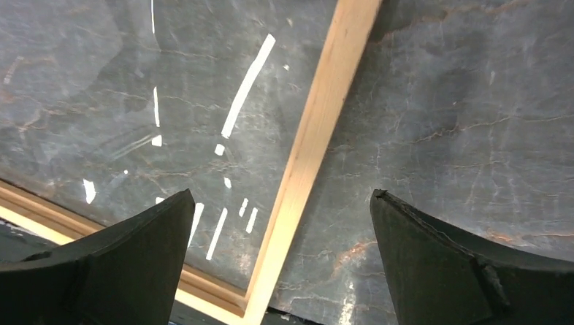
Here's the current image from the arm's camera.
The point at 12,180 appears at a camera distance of 29.2cm.
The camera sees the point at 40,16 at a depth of 21.2cm.
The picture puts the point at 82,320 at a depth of 6.8cm.
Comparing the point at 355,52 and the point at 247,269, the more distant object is the point at 247,269.
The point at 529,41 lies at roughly 14.5cm from the camera.
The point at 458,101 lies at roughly 16.3cm from the camera.
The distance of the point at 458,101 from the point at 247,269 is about 18.9cm.
